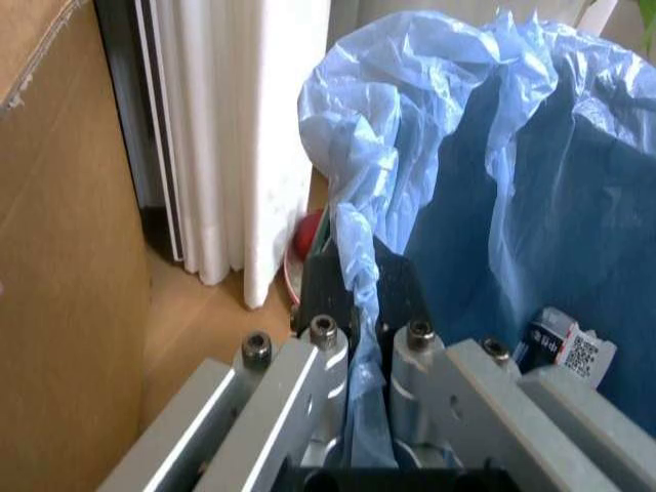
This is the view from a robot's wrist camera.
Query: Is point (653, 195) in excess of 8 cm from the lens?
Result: Yes
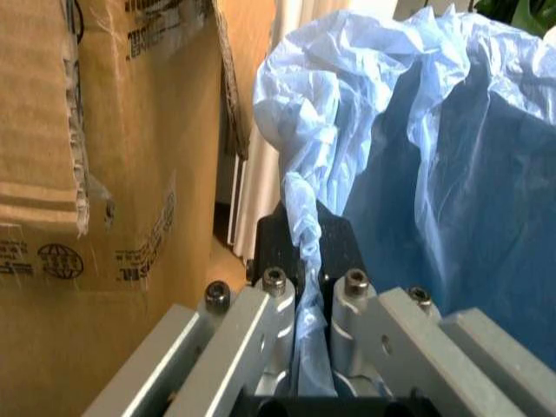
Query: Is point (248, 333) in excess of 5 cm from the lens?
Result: Yes
